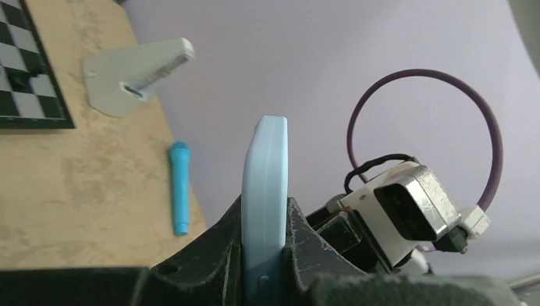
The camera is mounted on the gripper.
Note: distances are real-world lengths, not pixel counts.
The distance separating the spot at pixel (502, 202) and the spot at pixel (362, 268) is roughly 74.1 cm.
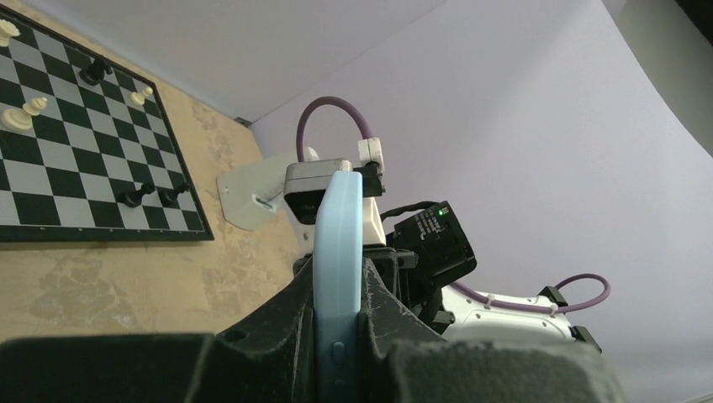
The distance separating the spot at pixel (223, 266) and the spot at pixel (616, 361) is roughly 79.4 cm.
